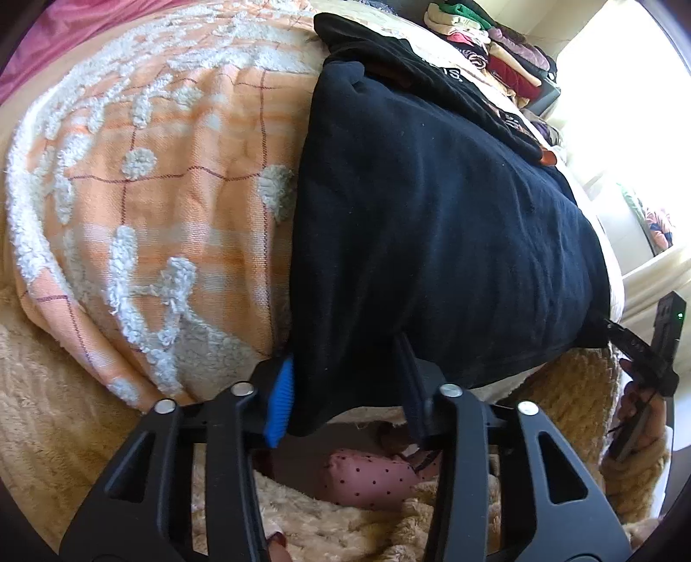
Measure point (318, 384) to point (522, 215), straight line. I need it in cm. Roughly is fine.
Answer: roughly 18 centimetres
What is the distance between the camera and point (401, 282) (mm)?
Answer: That's 112 millimetres.
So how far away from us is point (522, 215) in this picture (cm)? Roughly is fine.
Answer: Approximately 17 centimetres.
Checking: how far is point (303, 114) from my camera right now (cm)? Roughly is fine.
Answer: It's about 12 centimetres away.
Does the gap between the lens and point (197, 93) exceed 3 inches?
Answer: yes
